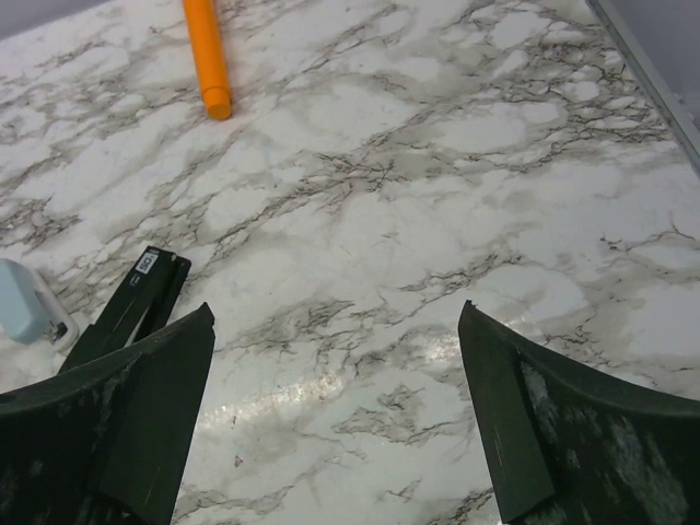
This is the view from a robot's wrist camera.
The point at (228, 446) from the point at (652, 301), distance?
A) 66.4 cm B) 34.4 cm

B

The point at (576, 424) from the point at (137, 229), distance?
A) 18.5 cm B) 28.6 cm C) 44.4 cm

C

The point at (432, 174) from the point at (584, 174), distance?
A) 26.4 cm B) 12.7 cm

B

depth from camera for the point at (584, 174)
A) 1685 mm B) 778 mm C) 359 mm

C

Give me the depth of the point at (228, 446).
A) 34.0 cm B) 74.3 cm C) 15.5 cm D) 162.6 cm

A

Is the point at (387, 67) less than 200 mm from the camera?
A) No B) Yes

A

